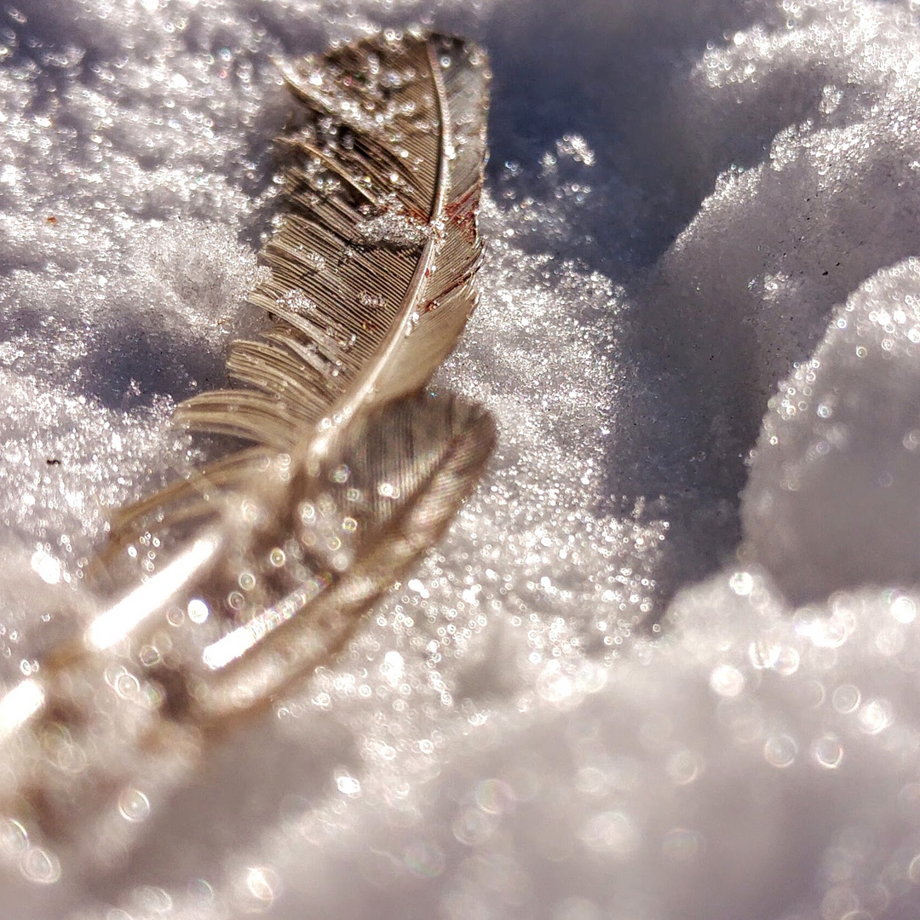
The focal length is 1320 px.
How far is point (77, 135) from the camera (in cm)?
15.4
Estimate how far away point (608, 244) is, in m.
0.152
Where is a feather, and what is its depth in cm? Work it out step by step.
Pixel: (277, 497)
Edge pixels: (30, 874), (487, 70)
Size in the image = √((487 − 30)² + (874 − 70)²) = 925 px
Real size ≈ 8.5 cm
Distance from the camera = focal length × real size ÷ size in the image = 1320 × 8.5 ÷ 925 = 12.1 cm
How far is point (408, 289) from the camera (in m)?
0.138
